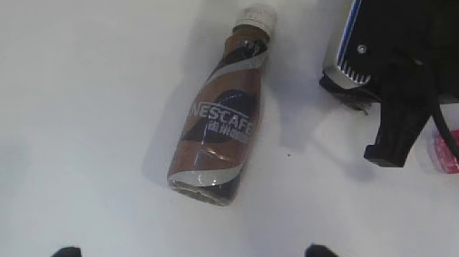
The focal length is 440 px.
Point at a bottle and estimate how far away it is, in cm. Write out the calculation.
Pixel: (219, 130)
Opposite edges: (200, 91), (258, 111)
Size in the image = √((258 − 200)² + (111 − 91)²) = 61 px
Actual size ≈ 4.9 cm
Depth = focal length × actual size / size in the image = 440 × 4.9 / 61 = 35.3 cm
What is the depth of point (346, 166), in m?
0.399
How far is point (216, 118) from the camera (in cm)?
34.3
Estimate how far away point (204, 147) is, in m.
0.339
